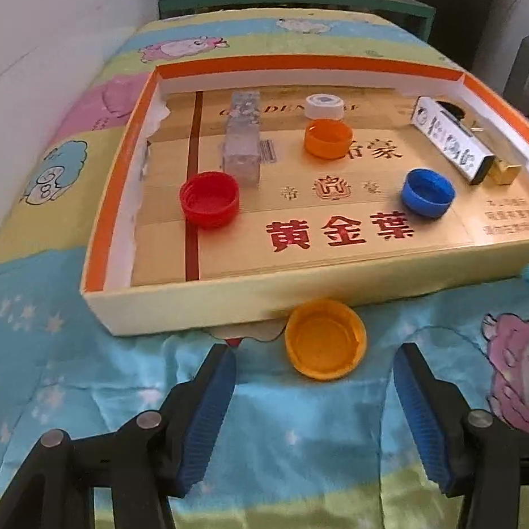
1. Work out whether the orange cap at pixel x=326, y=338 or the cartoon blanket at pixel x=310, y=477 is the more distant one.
The orange cap, it's more distant.
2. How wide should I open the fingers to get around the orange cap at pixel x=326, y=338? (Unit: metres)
I'd say 0.031 metres.
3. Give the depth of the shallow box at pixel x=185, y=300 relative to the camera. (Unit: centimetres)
Depth: 11.5 centimetres.
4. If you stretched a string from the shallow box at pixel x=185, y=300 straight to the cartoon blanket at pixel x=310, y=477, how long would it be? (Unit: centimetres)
Roughly 7.5 centimetres in a straight line.
